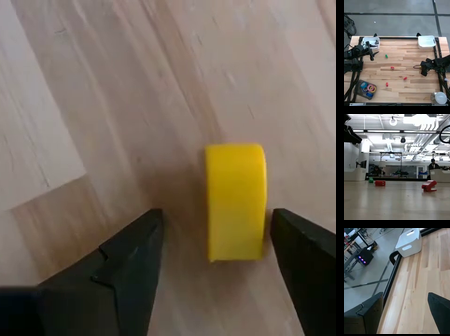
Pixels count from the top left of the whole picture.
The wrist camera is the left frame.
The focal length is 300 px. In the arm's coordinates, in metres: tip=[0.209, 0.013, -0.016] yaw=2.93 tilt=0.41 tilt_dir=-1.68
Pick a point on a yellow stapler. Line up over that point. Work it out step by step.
Yellow stapler: at (236, 202)
Spot straight below the gripper: (223, 218)
Gap right in the picture ≈ 0.003 m
Gap up in the picture ≈ 0.008 m
Picture right, in the arm's axes = (cos(yaw), sin(yaw)) = (cos(2.93), sin(2.93)) = (-0.978, 0.210)
Picture up, in the arm's axes = (-sin(yaw), cos(yaw)) = (-0.210, -0.978)
Move = gap right × picture right + gap up × picture up = 0.003 × (-0.978, 0.210) + 0.008 × (-0.210, -0.978) = (-0.005, -0.007) m
New position = tip + move = (0.209, 0.013) + (-0.005, -0.007) = (0.204, 0.006) m
Length of the move = √((-0.005)² + (-0.007)²) = 0.009 m
Lined up already (within 0.02 m)? 0.009 < 0.02, so yes
